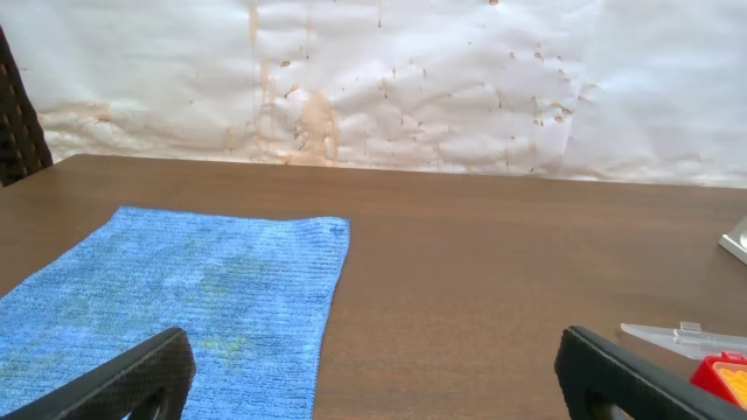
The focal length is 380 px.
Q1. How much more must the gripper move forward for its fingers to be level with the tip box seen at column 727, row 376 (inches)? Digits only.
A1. 4.0

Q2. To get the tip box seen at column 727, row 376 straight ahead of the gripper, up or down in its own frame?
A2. down

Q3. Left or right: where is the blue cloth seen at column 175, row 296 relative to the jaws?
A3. left

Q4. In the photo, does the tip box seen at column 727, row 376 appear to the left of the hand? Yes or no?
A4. No.

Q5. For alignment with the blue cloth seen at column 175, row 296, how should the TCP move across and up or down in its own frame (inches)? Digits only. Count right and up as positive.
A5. (-7.3, -5.9)

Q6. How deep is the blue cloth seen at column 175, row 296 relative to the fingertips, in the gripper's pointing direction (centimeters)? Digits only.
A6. 19.0

